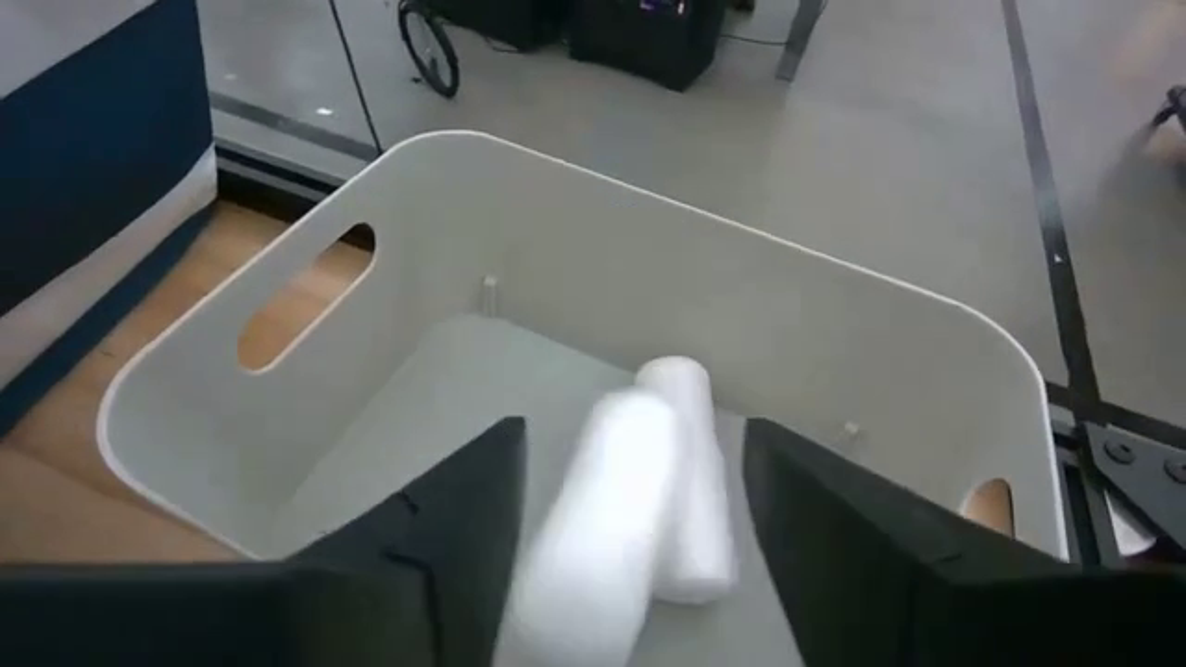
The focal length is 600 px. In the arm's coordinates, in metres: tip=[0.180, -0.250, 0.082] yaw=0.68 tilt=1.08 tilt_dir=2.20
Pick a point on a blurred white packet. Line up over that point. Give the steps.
Blurred white packet: at (597, 499)
Spot straight below the gripper: (607, 556)
Offset right in the image ≈ -0.002 m
Offset up in the image ≈ 0.016 m
Image right, in the arm's axes = (cos(yaw), sin(yaw)) = (cos(0.68), sin(0.68)) = (0.778, 0.629)
Image up, in the arm's axes = (-sin(yaw), cos(yaw)) = (-0.629, 0.778)
Move = offset right × image right + offset up × image up = -0.002 × (0.778, 0.629) + 0.016 × (-0.629, 0.778) = (-0.012, 0.011) m
Goal = tip + move = (0.180, -0.250) + (-0.012, 0.011) = (0.168, -0.239) m
Distance to move = √((-0.012)² + 0.011²) = 0.016 m
Lined up to begin with (within 0.02 m)? 0.016 < 0.02, so yes
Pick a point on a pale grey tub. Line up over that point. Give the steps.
Pale grey tub: at (555, 241)
Spot straight below the gripper: (607, 556)
Offset right in the image ≈ -0.018 m
Offset up in the image ≈ 0.113 m
Image right, in the arm's axes = (cos(yaw), sin(yaw)) = (cos(0.68), sin(0.68)) = (0.778, 0.629)
Image up, in the arm's axes = (-sin(yaw), cos(yaw)) = (-0.629, 0.778)
Move = offset right × image right + offset up × image up = -0.018 × (0.778, 0.629) + 0.113 × (-0.629, 0.778) = (-0.085, 0.077) m
Goal = tip + move = (0.180, -0.250) + (-0.085, 0.077) = (0.095, -0.173) m
Distance to move = √((-0.085)² + 0.077²) = 0.115 m
Lined up to begin with (within 0.02 m)? 0.115 ≥ 0.02, so no
